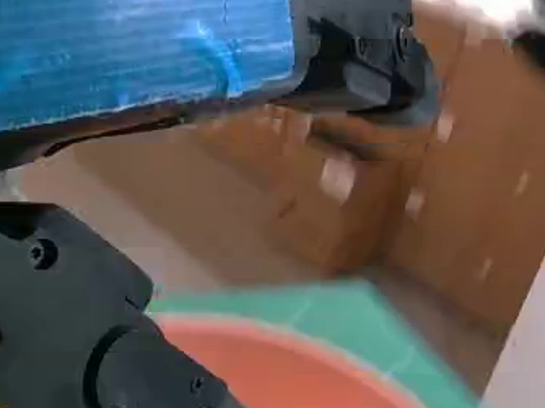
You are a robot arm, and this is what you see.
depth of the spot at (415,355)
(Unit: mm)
462 millimeters
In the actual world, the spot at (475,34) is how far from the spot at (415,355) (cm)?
129.9 centimeters
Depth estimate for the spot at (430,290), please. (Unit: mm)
1805 millimeters
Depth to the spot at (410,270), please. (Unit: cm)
183.3 centimeters
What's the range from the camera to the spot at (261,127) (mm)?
2081 millimeters
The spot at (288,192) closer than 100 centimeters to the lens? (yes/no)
No
